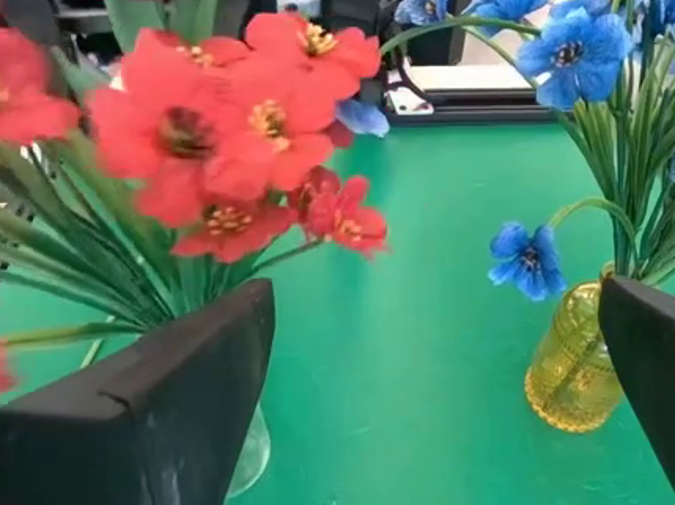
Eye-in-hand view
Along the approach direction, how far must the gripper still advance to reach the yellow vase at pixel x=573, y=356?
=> roughly 17 centimetres
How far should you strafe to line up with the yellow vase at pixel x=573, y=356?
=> right: 11 centimetres
